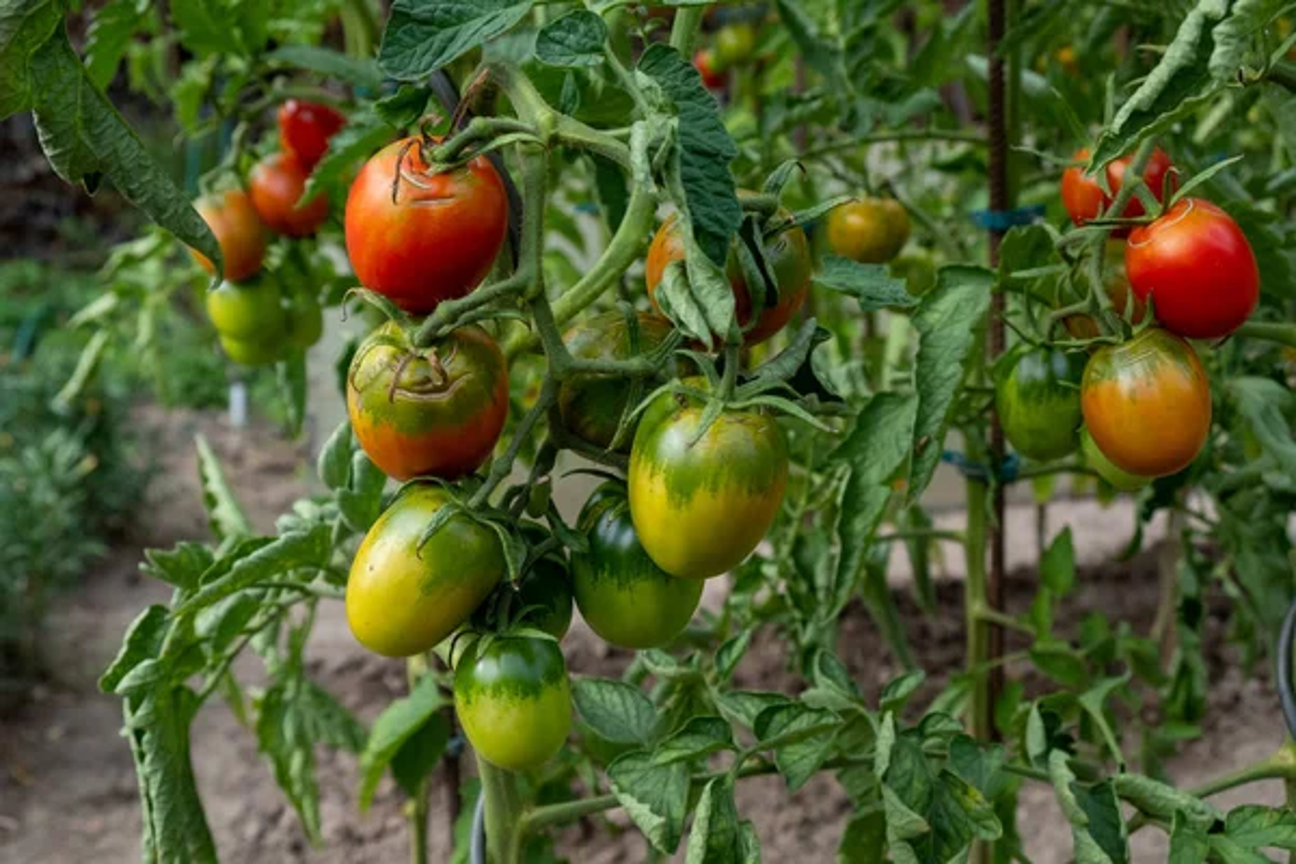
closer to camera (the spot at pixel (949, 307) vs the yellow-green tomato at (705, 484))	yellow-green tomato at (705, 484)
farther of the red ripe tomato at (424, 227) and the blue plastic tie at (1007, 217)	blue plastic tie
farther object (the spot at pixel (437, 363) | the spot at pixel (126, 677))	spot at pixel (126, 677)
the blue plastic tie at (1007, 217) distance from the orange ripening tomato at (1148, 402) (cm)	32.5
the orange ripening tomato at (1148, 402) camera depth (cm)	83.4
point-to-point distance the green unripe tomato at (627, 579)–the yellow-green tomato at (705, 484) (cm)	7.6
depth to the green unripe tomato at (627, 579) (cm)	77.7
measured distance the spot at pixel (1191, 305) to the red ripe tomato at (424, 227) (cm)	32.4
